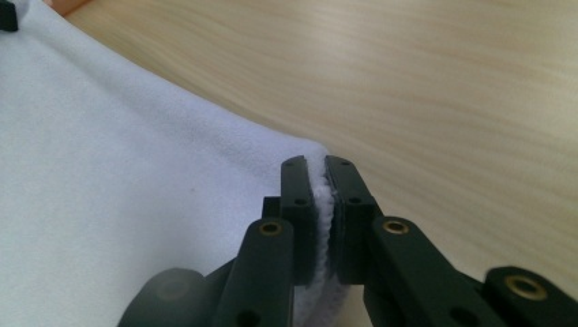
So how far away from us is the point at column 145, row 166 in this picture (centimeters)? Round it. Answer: 18
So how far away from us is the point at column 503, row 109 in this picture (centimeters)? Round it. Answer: 17
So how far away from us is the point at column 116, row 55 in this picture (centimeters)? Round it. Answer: 23
